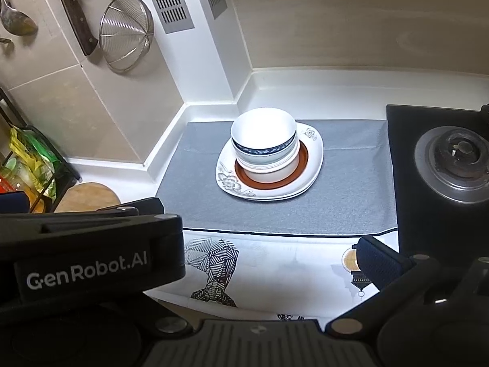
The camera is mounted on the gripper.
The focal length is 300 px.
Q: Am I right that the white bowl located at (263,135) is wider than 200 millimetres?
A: no
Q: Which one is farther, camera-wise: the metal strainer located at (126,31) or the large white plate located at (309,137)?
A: The large white plate, I'd say.
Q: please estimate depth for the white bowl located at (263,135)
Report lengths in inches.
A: It's about 21.3 inches away.
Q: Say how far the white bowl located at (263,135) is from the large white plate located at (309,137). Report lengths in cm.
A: roughly 12.3 centimetres
